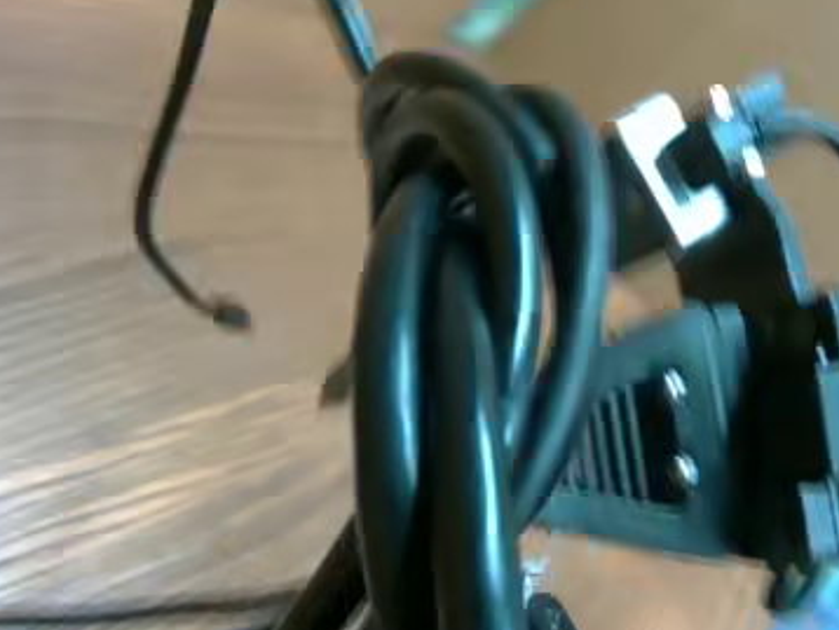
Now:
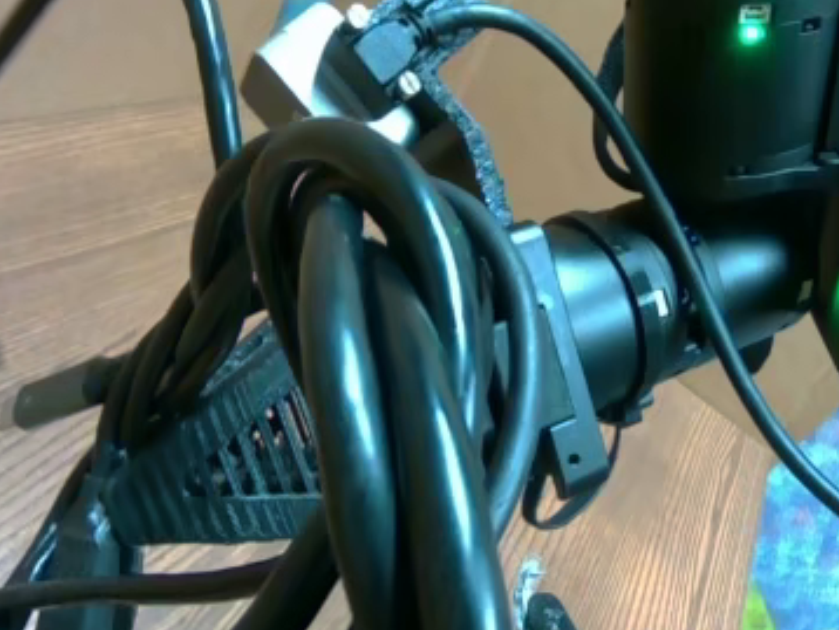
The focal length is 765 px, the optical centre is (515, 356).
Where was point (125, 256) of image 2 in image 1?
[305, 154]
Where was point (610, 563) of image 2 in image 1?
[638, 605]
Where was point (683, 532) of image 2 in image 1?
[710, 601]
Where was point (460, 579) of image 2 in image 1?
on the gripper
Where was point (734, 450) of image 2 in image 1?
hidden
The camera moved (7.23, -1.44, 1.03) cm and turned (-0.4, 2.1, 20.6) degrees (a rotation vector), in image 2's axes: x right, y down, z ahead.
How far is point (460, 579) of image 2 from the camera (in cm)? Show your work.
Match in image 1: it moves with the camera, so can't triangulate
Depth by eye: about 5.8 cm
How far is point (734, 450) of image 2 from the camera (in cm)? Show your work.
Match in image 1: hidden, so can't triangulate
Depth by eye: about 91.2 cm
